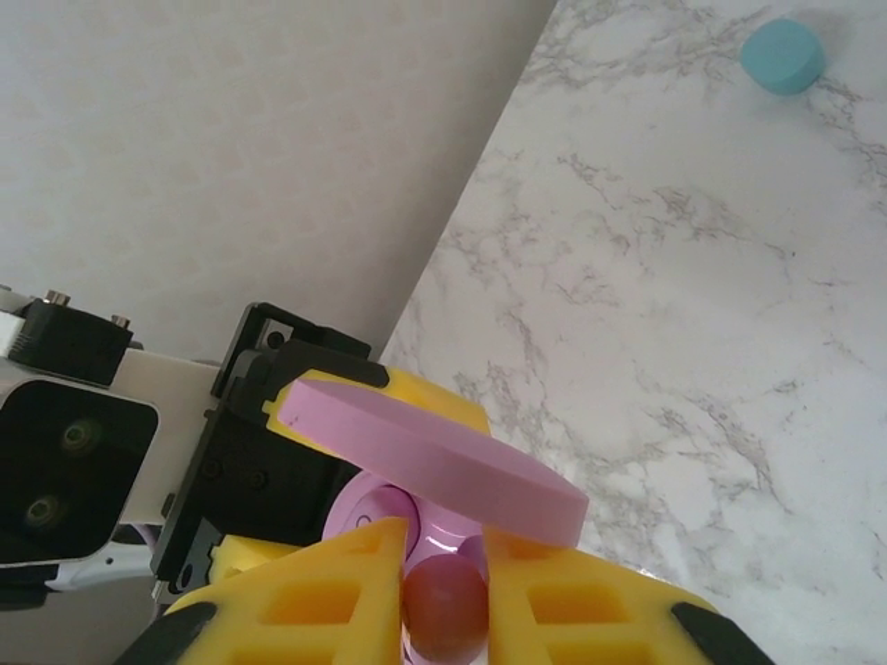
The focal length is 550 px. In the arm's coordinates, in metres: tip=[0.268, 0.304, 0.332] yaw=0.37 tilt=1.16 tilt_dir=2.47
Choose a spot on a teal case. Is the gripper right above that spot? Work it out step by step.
Teal case: pixel (783, 57)
Going straight down, the gripper lands at: (445, 544)
Gap right in the image ≈ 0.034 m
Gap up in the image ≈ 0.340 m
Image right, in the arm's axes = (cos(yaw), sin(yaw)) = (cos(0.37), sin(0.37)) = (0.932, 0.362)
Image up, in the arm's axes = (-sin(yaw), cos(yaw)) = (-0.362, 0.932)
Move = gap right × image right + gap up × image up = 0.034 × (0.932, 0.362) + 0.340 × (-0.362, 0.932) = (-0.091, 0.329) m
Goal = tip + move = (0.268, 0.304) + (-0.091, 0.329) = (0.177, 0.633) m
Distance to move = √((-0.091)² + 0.329²) = 0.341 m
Lined up (within 0.02 m)? 0.341 ≥ 0.02, so no
